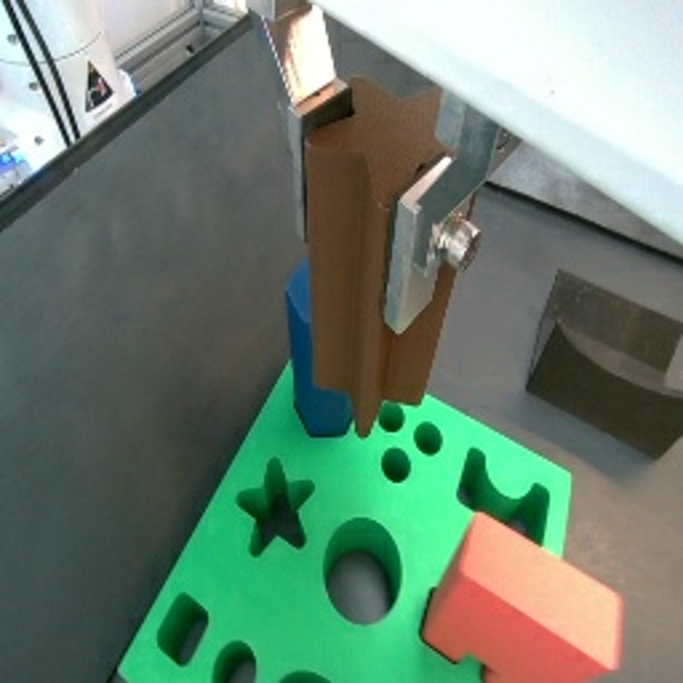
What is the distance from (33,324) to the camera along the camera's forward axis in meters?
0.274

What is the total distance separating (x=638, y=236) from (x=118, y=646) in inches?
24.26

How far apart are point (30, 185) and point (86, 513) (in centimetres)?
18.7

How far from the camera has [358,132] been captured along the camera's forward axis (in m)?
0.131

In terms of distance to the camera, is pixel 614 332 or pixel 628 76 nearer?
pixel 628 76

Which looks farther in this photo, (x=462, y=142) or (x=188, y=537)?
(x=188, y=537)

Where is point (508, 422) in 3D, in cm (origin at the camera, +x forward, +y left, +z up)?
(38.9, -16.3, -5.5)

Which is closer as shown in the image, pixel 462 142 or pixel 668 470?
pixel 462 142

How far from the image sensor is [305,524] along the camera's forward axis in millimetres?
293

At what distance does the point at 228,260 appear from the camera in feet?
1.231

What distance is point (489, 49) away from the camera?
0.238ft

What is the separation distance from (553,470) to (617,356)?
174 millimetres

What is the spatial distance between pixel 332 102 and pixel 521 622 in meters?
0.176

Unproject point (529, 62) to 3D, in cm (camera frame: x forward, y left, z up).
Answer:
(6.9, -3.3, 3.5)

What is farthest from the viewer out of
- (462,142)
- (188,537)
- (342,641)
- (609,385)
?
(609,385)

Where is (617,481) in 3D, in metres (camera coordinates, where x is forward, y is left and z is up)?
(0.362, -0.249, -0.090)

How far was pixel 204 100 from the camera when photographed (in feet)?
1.226

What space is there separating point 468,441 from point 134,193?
299 millimetres

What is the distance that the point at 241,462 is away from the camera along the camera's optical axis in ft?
1.033

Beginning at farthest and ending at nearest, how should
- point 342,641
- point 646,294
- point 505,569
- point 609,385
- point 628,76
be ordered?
point 646,294
point 609,385
point 342,641
point 505,569
point 628,76

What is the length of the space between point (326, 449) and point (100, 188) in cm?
22.6

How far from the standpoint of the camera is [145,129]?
0.337m

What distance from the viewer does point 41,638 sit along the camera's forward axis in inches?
10.33
